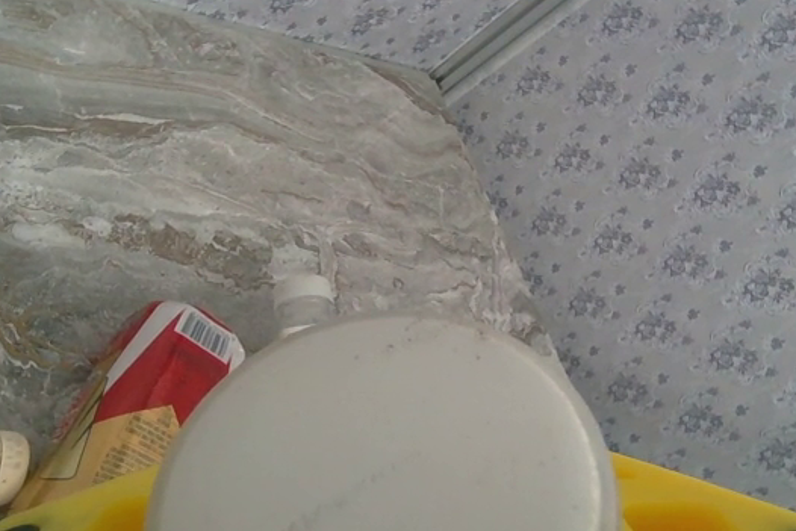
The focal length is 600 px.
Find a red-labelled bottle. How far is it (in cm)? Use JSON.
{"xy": [161, 374], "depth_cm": 29.1}
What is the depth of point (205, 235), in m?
0.425
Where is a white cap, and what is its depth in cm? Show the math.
Location: (306, 286)
Endpoints: (272, 293), (331, 285)
Size in the image = sqrt((331 - 272)^2 + (293 - 285)^2) = 60 px
Actual size ≈ 4.2 cm
Distance = focal length * actual size / size in the image = 600 * 4.2 / 60 = 42.0 cm
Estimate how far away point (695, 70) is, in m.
0.658
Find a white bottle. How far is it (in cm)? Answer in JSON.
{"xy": [382, 475], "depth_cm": 5.5}
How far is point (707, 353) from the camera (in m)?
0.673
